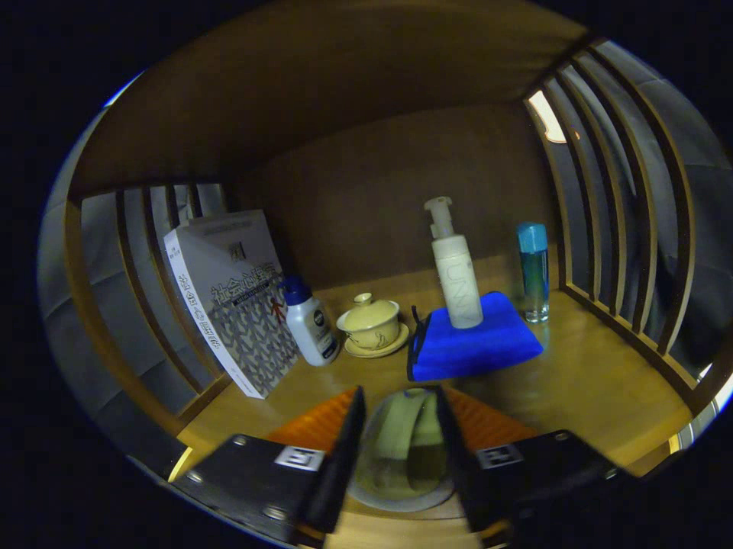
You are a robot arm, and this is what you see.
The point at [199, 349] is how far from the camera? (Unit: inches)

11.5 inches.

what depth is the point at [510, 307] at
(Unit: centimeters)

29.5 centimeters.

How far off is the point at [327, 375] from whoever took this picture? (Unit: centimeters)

29.4 centimeters.

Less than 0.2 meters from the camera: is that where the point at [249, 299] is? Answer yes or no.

No.

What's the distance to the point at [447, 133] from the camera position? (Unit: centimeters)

30.5 centimeters.

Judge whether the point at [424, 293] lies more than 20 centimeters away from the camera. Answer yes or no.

Yes.

